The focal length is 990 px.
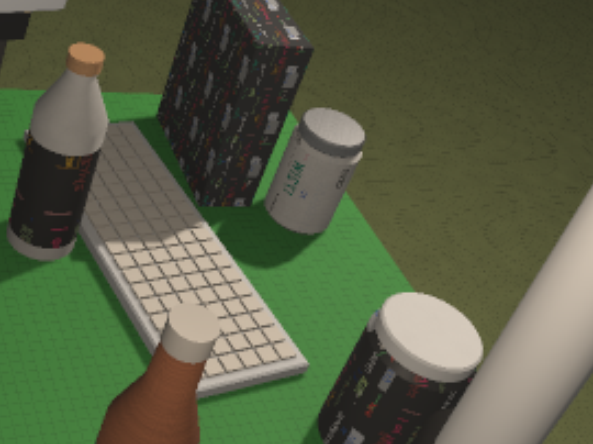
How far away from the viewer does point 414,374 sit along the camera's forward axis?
2.472 feet

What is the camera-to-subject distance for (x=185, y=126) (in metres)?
1.049

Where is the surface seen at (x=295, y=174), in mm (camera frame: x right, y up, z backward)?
(-2, 48, -1002)

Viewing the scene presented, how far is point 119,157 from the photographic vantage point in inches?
39.76

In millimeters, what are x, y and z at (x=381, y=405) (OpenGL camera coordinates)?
(61, -137, -773)

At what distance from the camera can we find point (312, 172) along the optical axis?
39.05 inches

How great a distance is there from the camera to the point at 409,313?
781mm

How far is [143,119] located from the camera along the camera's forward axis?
1.109 meters

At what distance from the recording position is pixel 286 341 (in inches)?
34.94

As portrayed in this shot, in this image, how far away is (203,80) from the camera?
3.315 feet
